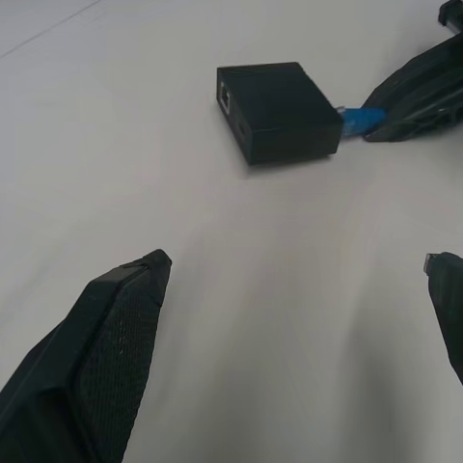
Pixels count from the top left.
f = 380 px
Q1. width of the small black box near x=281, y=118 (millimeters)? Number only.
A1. 54

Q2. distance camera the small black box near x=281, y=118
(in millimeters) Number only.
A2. 178

